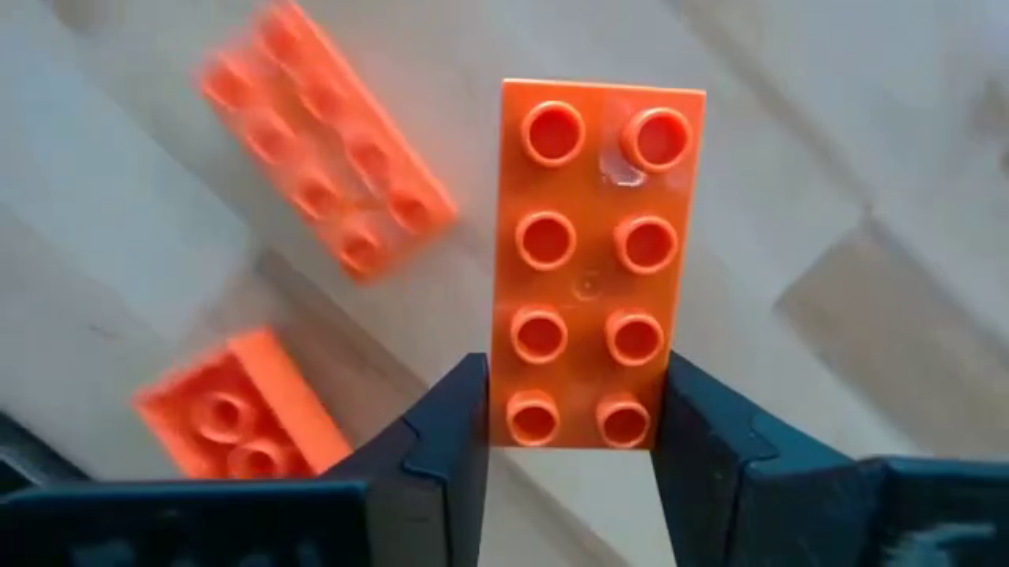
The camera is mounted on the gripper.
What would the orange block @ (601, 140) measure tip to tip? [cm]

The object referred to as the orange block @ (601, 140) is roughly 6.1 centimeters long.

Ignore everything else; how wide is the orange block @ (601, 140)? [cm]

Measured across, the orange block @ (601, 140) comes to 3.1 centimeters.

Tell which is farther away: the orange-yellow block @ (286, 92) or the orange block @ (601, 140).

Measured from the camera, the farther of the orange-yellow block @ (286, 92) and the orange block @ (601, 140) is the orange-yellow block.

